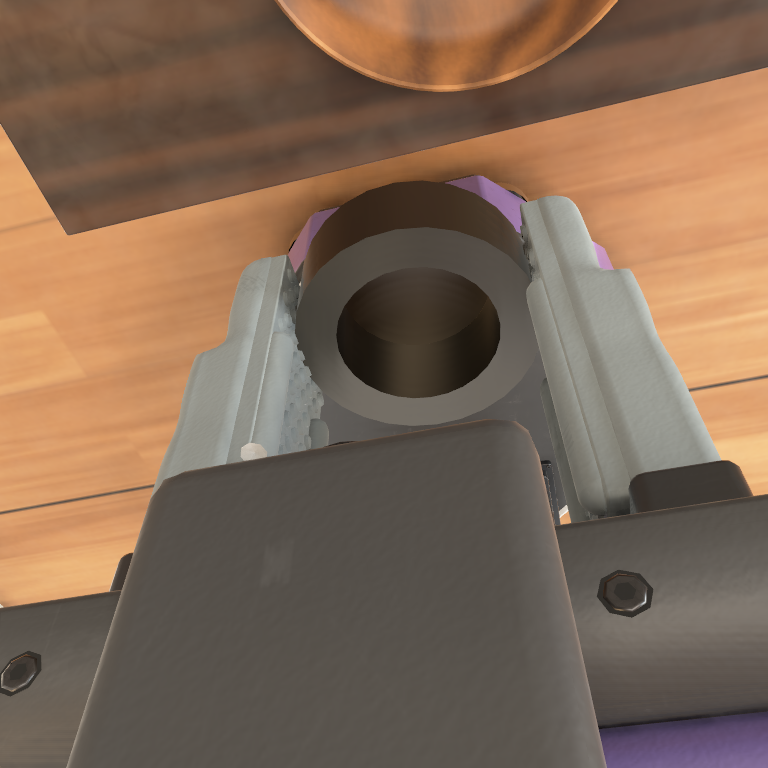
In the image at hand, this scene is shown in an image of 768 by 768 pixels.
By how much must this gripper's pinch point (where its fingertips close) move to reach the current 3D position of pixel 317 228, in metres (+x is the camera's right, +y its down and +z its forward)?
(-0.085, -0.163, 0.717)

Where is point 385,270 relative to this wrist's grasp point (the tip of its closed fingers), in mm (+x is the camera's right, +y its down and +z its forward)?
(-6, 1, -23)

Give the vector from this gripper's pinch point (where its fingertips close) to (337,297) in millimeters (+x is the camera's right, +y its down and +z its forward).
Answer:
(-15, 5, -19)

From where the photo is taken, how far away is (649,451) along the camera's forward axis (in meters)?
0.089

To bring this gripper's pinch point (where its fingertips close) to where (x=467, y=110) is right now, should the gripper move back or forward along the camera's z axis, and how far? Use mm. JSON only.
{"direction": "forward", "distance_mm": 314}

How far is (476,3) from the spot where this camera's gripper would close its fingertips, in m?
0.329

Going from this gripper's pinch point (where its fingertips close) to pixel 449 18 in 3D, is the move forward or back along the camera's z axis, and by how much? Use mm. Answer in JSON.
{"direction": "forward", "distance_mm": 265}

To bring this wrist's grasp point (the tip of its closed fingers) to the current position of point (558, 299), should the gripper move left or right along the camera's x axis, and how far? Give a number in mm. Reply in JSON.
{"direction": "right", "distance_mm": 21}

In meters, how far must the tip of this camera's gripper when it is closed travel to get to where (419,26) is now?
0.324

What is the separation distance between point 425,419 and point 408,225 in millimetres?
46

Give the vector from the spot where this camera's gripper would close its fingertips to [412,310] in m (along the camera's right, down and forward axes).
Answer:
(0.000, 0.005, 0.005)

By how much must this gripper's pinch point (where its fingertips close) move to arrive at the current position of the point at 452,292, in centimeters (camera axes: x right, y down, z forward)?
(0.8, 0.1, 0.1)

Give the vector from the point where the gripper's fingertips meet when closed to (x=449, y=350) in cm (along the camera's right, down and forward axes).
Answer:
(0.8, 1.4, 0.6)

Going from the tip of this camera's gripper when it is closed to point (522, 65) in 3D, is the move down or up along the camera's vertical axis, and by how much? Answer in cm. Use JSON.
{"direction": "up", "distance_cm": 15.6}

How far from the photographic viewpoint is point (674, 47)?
446 millimetres

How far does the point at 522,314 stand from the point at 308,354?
4.2 cm

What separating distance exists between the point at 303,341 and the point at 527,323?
43 mm

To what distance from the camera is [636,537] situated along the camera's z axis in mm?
70

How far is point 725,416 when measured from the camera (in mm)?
1215

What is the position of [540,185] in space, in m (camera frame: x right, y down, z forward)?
(0.201, -0.255, 0.946)
